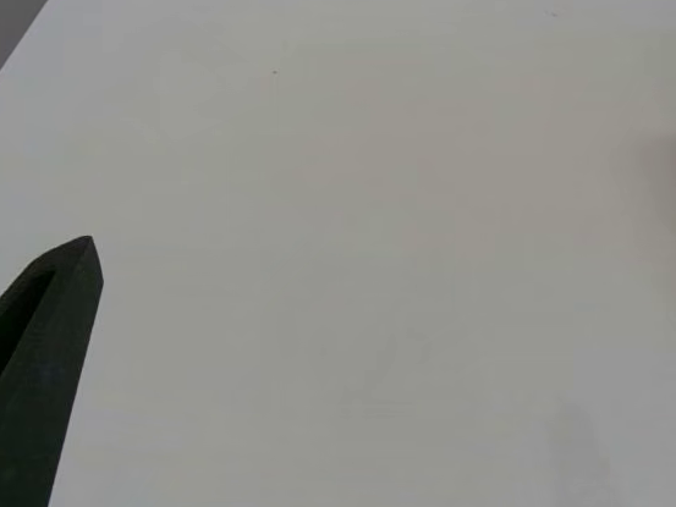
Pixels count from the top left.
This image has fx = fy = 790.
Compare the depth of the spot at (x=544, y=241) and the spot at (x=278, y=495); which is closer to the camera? The spot at (x=278, y=495) sits closer.
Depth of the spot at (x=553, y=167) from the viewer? About 45.2 centimeters.
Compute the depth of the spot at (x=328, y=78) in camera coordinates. Close to 51.6 centimeters.
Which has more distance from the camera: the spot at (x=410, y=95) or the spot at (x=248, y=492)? The farther one is the spot at (x=410, y=95).
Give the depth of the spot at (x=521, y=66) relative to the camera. About 53.3 centimeters from the camera.
